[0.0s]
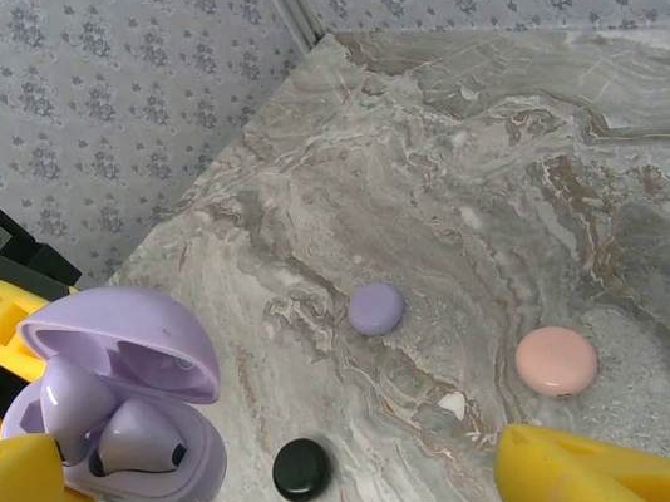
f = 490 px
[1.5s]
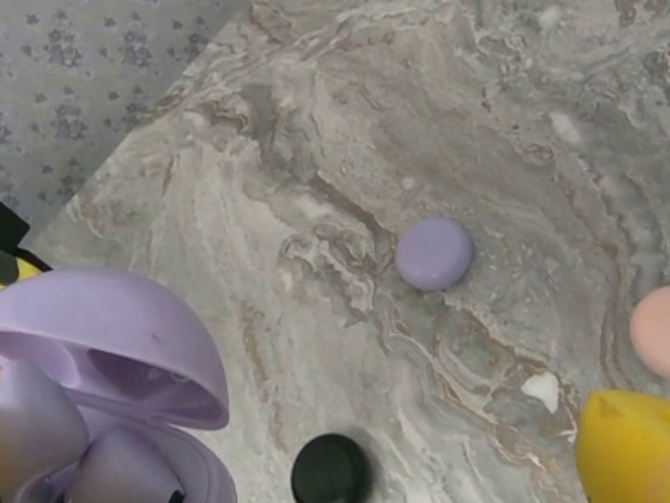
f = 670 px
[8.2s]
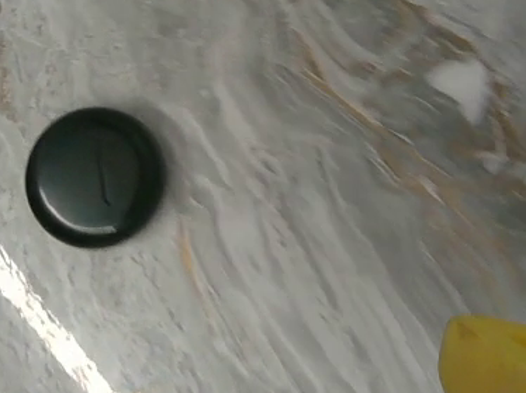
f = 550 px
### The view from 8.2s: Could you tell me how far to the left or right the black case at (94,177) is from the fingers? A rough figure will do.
left: 34 millimetres

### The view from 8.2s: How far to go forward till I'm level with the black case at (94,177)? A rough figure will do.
approx. 92 millimetres

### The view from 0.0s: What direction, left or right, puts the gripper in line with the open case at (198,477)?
left

